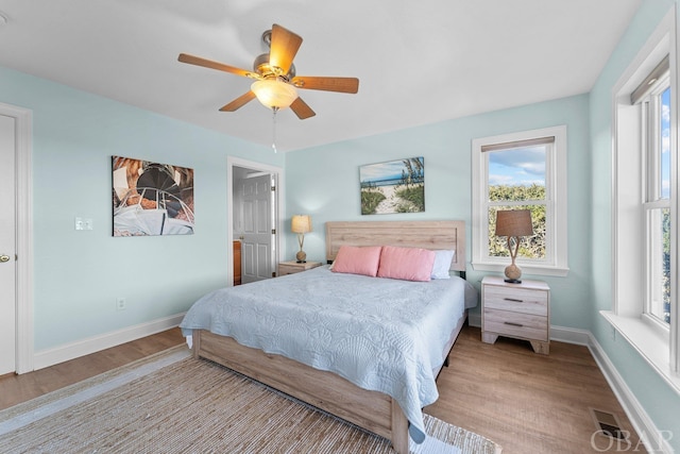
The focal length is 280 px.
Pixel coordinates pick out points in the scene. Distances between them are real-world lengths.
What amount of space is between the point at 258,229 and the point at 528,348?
4081 millimetres

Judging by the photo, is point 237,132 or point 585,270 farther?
point 237,132

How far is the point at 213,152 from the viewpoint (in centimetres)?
358

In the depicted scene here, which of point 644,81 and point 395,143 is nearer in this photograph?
point 644,81

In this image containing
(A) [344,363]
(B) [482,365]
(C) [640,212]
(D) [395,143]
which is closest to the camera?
(A) [344,363]

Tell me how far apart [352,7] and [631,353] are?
2642mm

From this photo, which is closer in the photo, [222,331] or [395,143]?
[222,331]

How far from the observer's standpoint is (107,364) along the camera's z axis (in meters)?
2.35

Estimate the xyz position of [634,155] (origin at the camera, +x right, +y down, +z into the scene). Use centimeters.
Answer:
(199, -48, 186)

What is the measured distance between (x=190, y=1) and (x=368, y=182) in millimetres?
2667

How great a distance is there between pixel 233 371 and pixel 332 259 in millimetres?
2115

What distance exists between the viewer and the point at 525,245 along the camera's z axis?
2.96 meters

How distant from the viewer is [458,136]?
3.20 meters

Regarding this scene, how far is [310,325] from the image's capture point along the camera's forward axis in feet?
5.60

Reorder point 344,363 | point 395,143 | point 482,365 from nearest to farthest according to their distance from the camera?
1. point 344,363
2. point 482,365
3. point 395,143

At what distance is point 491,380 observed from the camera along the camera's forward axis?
2.06 m

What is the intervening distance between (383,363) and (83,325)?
9.20 ft

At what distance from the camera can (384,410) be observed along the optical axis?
146 centimetres

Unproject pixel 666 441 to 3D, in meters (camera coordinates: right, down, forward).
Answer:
(1.53, 1.00, 1.29)

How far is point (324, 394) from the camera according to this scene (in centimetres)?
165

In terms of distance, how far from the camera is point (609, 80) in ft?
6.78

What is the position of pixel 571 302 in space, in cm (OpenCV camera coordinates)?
(224, 73, 269)

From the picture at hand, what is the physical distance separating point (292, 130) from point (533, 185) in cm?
286
